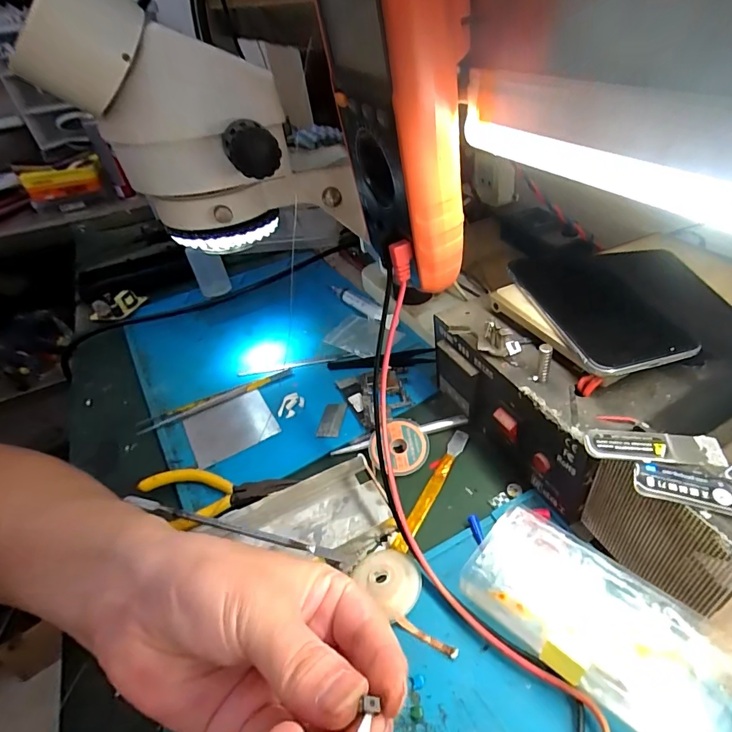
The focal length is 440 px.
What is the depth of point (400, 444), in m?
0.341
